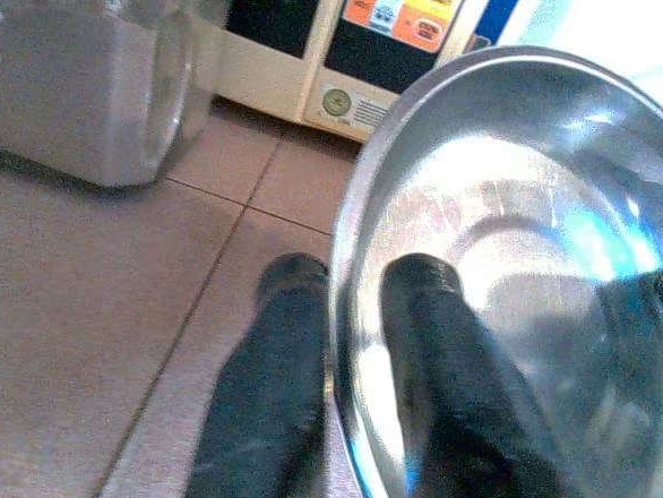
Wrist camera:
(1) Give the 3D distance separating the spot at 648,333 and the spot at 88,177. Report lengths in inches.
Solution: 9.4 inches.
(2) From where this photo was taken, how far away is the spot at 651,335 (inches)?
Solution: 6.5 inches.
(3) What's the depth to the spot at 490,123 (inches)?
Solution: 6.1 inches.
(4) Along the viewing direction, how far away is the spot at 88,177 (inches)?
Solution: 8.1 inches.
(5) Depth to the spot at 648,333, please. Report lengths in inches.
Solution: 6.5 inches.
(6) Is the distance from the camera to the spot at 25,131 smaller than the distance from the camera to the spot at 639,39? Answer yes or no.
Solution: Yes.
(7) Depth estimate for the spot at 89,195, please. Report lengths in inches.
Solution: 8.6 inches.
